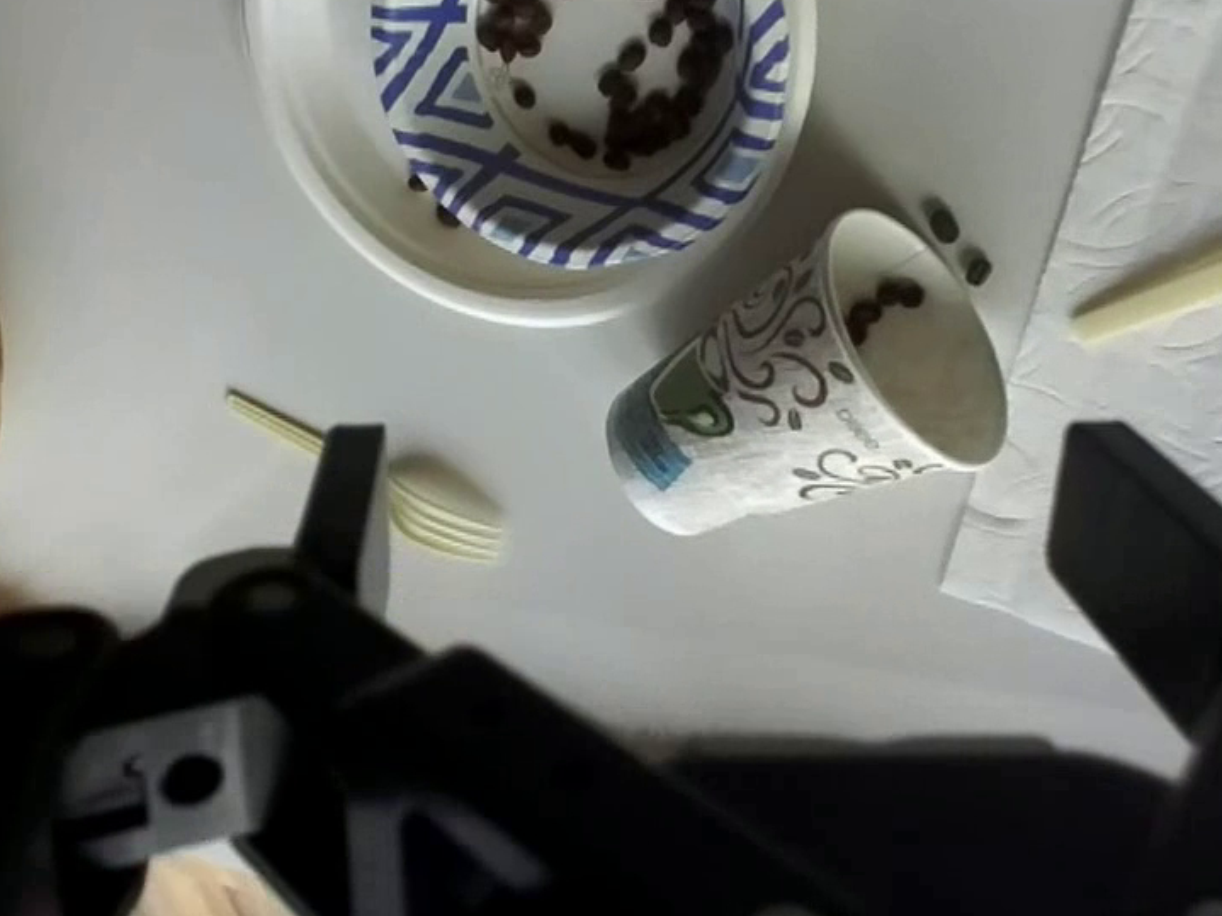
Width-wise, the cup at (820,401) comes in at 3 in.
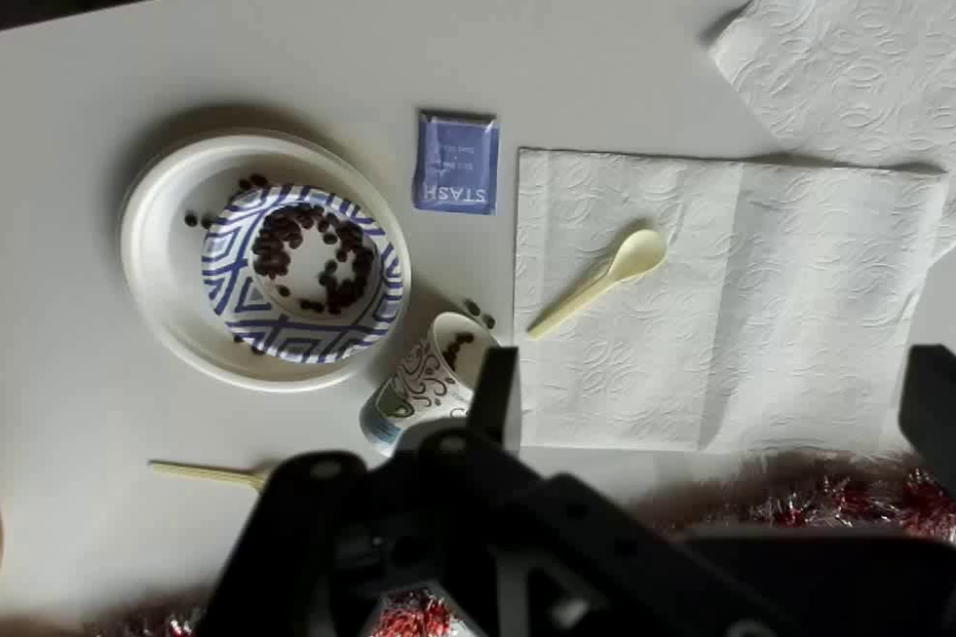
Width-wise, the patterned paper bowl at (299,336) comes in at 6 in.
